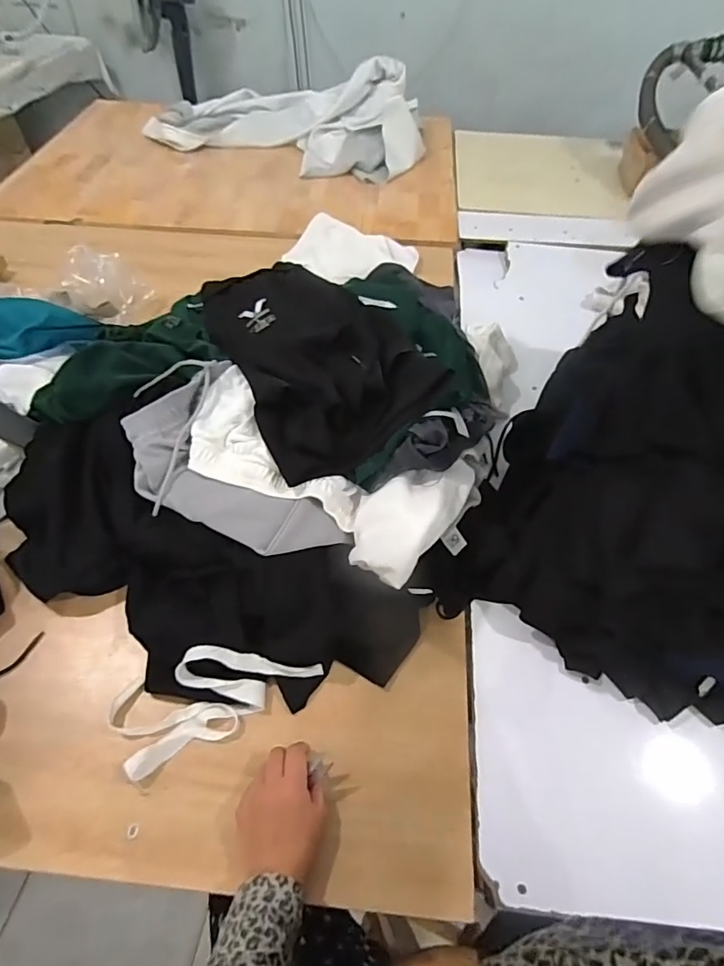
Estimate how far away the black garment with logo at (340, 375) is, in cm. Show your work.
Edge pixels: (248, 274), (352, 476)
Actual size ≈ 31.7 cm
Apparent size = √((352 − 248)² + (476 − 274)²) = 227 px
Focal length ≈ 480 px
Distance from the camera = focal length × actual size ÷ apparent size = 480 × 31.7 ÷ 227 = 67.0 cm
